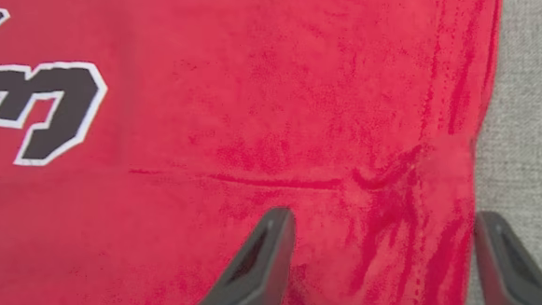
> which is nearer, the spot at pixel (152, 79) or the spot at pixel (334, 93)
spot at pixel (334, 93)
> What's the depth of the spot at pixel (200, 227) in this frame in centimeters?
13.8
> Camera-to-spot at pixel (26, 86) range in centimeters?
21.0
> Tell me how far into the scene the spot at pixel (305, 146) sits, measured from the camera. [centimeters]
14.4
